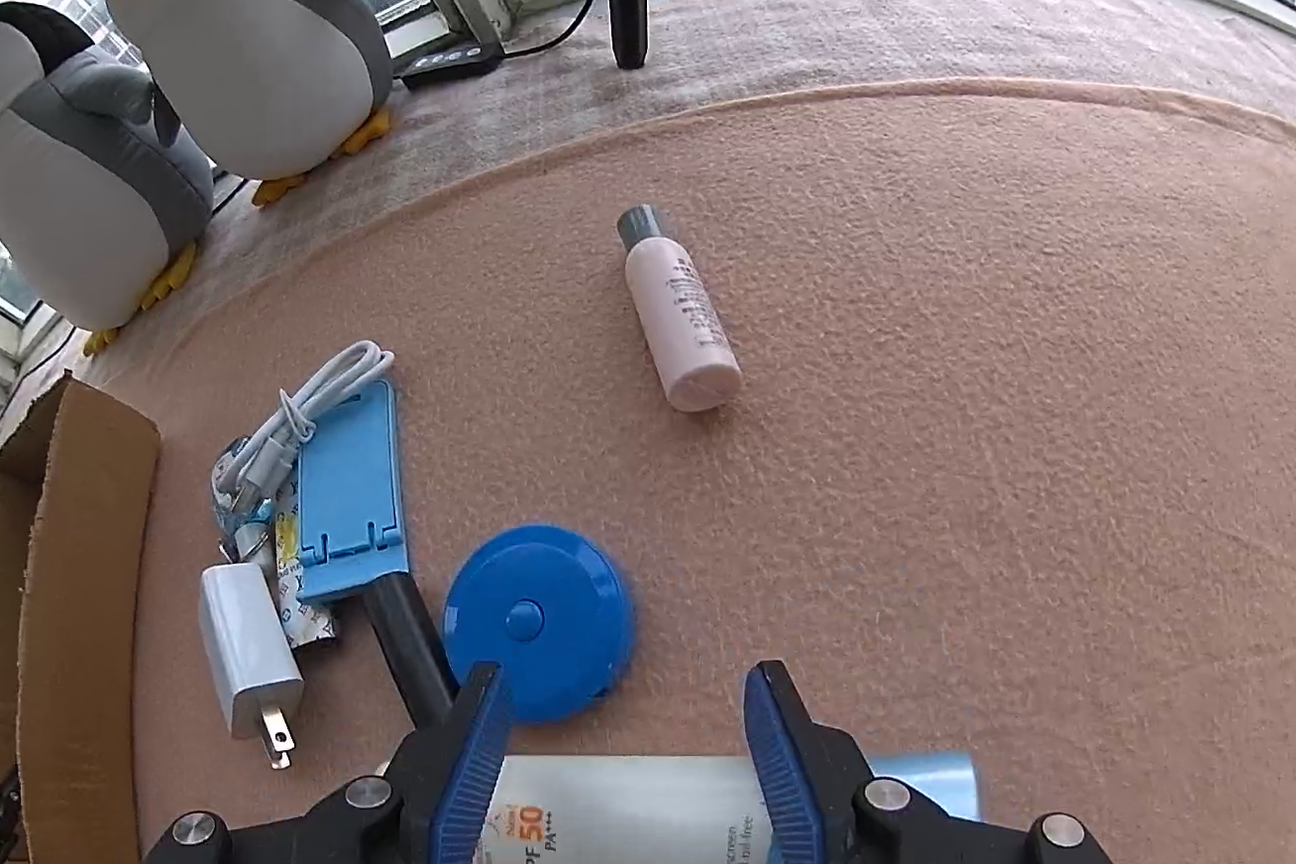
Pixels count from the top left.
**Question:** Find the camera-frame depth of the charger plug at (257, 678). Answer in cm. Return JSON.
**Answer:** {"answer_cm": 14.8}

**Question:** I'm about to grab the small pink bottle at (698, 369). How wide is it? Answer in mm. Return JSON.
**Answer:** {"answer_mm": 20}

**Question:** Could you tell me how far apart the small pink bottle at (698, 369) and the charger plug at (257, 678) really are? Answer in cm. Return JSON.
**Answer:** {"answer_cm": 14.8}

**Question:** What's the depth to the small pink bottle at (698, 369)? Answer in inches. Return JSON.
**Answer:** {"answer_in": 5.8}

